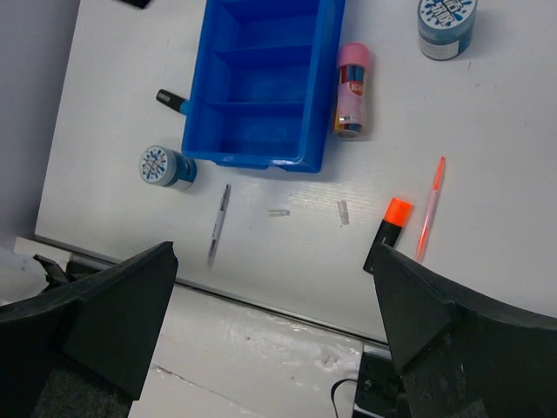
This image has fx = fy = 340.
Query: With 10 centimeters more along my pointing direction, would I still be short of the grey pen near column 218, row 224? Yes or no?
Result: yes
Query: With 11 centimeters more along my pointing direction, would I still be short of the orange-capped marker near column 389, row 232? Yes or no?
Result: yes
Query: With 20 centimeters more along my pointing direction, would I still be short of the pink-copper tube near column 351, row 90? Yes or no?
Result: yes
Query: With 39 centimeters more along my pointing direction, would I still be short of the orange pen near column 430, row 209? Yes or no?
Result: no
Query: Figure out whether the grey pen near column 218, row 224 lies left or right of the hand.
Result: My answer: left.
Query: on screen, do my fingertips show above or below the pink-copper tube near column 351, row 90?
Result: In the shot, the fingertips are below the pink-copper tube near column 351, row 90.
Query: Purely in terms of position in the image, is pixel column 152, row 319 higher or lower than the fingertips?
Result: In the image, pixel column 152, row 319 appears lower than the fingertips.
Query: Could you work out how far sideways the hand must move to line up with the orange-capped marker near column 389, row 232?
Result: Maybe 13.9 centimeters to the right.
